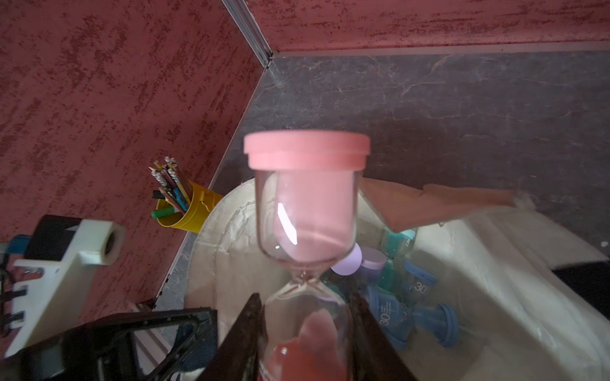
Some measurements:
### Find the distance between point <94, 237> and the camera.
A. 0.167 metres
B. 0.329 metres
A. 0.167 metres

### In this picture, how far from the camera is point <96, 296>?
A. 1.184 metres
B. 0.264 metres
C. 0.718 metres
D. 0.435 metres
D. 0.435 metres

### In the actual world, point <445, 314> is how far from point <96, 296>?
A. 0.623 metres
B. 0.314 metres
A. 0.623 metres

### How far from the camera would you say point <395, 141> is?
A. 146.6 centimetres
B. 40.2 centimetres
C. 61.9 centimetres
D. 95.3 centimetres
B. 40.2 centimetres

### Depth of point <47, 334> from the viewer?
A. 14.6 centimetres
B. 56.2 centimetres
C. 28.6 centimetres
A. 14.6 centimetres

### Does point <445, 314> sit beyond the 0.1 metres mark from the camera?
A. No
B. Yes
B. Yes

